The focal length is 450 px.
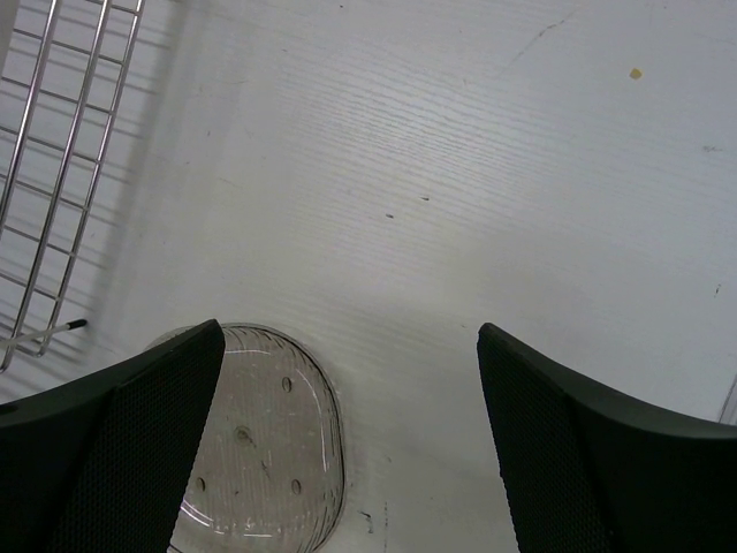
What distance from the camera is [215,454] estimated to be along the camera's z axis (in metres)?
0.286

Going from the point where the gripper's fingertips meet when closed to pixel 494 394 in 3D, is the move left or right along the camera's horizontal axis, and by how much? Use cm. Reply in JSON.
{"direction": "right", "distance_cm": 4.3}

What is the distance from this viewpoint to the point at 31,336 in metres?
0.266

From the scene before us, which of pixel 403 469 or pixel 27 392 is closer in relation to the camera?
pixel 403 469

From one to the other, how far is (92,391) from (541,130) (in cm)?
23.3

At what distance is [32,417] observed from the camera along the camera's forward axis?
7.0cm

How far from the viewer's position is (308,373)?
0.887 feet

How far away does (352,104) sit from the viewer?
0.260 m

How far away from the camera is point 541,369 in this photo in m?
0.103

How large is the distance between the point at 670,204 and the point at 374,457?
0.209m

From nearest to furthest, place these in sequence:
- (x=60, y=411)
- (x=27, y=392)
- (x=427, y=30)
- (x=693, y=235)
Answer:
(x=60, y=411), (x=693, y=235), (x=427, y=30), (x=27, y=392)

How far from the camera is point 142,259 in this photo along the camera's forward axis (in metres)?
0.296

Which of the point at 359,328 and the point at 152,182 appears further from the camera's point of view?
the point at 152,182

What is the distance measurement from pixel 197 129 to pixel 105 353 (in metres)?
0.163

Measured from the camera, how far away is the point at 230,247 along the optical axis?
28.1 centimetres

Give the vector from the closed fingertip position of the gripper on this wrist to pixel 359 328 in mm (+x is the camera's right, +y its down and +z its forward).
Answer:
(1, 10, 114)

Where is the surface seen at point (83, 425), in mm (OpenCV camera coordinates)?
(-48, 24, 76)

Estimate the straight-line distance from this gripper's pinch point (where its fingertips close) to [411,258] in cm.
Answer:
11.4

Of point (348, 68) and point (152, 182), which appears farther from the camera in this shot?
point (152, 182)

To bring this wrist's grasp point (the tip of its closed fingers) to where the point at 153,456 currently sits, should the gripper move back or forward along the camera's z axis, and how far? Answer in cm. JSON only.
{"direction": "back", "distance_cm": 4.8}

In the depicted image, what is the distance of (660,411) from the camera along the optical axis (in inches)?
3.11

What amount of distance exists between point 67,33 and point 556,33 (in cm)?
31.4

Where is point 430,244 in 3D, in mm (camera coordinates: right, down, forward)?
(34, -22, 253)

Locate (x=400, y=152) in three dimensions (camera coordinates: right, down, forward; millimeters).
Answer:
(18, -74, 255)

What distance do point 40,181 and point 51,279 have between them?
0.226ft

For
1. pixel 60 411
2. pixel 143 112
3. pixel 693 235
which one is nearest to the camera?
pixel 60 411

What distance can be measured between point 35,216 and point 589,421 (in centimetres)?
36.9
